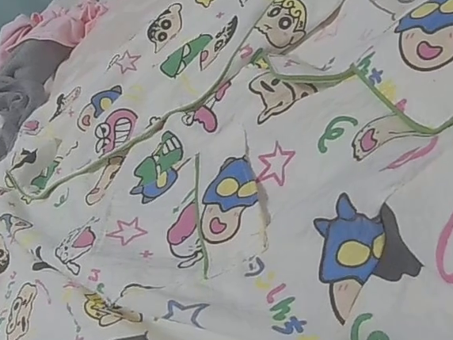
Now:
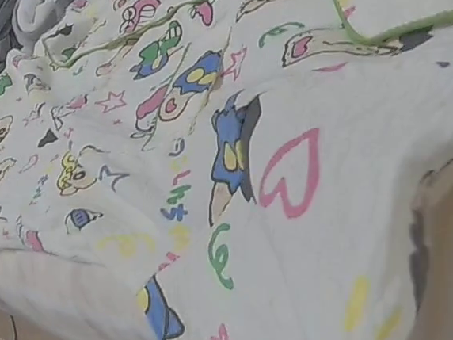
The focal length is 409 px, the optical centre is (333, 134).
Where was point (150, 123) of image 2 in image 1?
[193, 247]
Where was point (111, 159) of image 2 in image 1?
[171, 293]
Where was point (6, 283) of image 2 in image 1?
out of view
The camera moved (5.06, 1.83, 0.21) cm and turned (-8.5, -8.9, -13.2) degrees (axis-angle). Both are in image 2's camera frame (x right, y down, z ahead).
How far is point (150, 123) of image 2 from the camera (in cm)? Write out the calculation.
In image 1: (193, 247)
Lens distortion: too large to triangulate
Depth by eye ≈ 20.5 cm
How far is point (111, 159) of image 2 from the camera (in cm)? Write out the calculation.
In image 1: (171, 293)
Lens distortion: too large to triangulate
Depth by eye ≈ 19.2 cm
